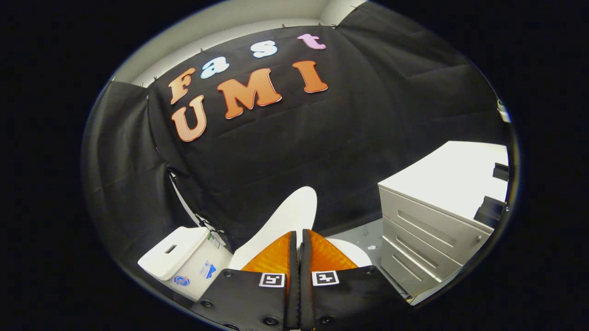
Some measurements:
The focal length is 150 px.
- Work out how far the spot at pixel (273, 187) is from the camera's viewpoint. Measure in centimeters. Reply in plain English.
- The camera is separated from the spot at pixel (273, 187) by 105cm.
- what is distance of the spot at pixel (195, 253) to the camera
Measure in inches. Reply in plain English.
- The spot at pixel (195, 253) lies at roughly 14in from the camera.
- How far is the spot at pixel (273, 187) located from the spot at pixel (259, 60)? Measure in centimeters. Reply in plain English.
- The actual distance between the spot at pixel (273, 187) and the spot at pixel (259, 60) is close to 111cm.
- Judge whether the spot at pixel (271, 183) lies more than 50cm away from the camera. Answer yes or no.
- yes
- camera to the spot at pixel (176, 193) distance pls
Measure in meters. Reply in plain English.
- In camera coordinates, the spot at pixel (176, 193) has a depth of 1.09m.
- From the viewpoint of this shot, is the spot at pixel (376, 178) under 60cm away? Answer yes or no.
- no
